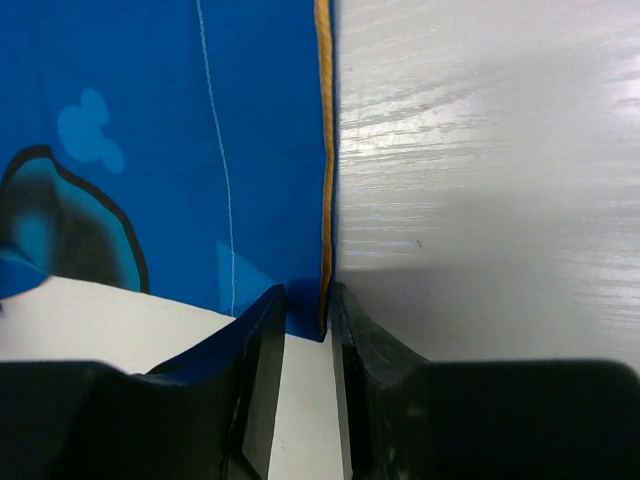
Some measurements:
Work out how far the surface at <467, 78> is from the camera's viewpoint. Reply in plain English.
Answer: The surface at <467, 78> is at a depth of 109 mm.
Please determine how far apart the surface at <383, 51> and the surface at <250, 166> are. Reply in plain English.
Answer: In the real scene, the surface at <383, 51> and the surface at <250, 166> are separated by 62 mm, point to point.
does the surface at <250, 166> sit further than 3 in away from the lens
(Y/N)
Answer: Y
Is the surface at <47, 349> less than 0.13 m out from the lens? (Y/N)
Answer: N
